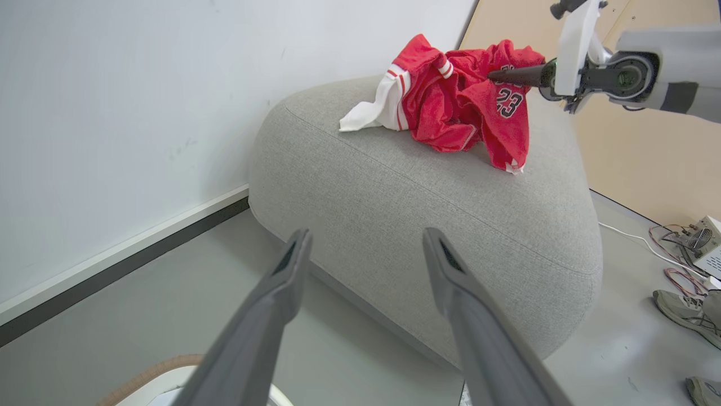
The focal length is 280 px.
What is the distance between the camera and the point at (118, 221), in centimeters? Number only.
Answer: 42.3
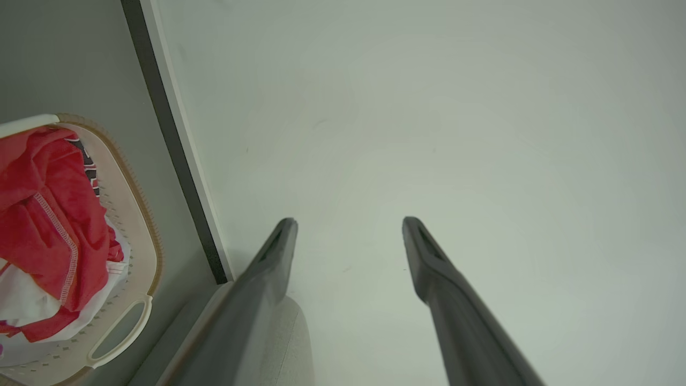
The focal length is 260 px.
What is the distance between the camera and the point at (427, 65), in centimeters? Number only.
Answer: 46.0
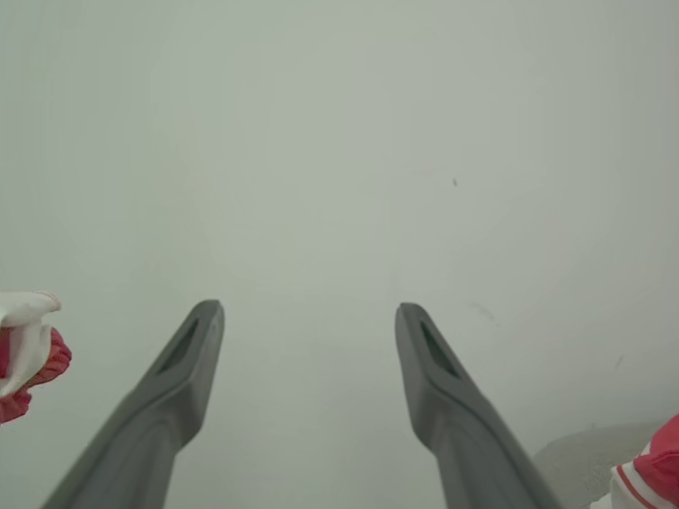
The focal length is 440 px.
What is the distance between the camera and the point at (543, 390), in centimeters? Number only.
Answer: 56.1
